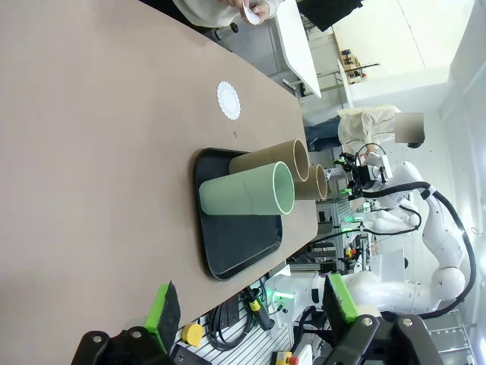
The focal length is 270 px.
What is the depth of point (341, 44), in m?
4.531
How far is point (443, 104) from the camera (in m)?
3.521
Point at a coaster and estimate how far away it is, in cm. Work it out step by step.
Pixel: (228, 101)
Opposite edges: (224, 81), (233, 119)
Span in the image = √((233 - 224)² + (119 - 81)²) = 39 px
Actual span ≈ 9.6 cm
Depth = focal length × actual span / span in the image = 270 × 9.6 / 39 = 66.5 cm
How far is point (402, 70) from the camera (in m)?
4.034
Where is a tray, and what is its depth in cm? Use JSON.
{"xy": [236, 252], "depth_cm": 58.1}
